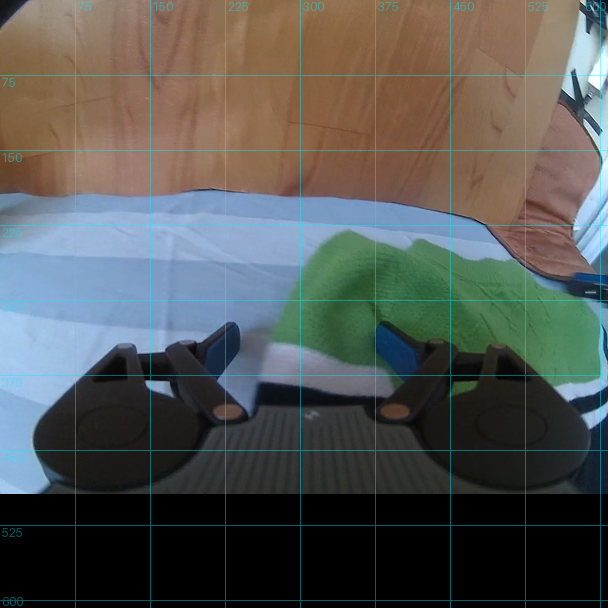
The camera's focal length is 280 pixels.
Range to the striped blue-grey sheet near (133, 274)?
About 0.166 m.
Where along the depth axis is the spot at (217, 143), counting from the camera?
About 0.235 m.
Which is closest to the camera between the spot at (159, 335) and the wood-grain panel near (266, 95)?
The spot at (159, 335).
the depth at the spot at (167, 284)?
About 0.168 m.
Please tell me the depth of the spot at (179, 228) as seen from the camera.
About 0.209 m.
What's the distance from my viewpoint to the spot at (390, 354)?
About 0.123 m.
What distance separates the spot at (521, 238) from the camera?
About 0.335 m.
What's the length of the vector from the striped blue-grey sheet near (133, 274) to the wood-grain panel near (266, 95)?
About 0.181 m.
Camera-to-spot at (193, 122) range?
About 0.216 m.
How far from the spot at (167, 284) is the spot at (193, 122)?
About 0.147 m.
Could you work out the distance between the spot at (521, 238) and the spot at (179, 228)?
About 0.438 m.
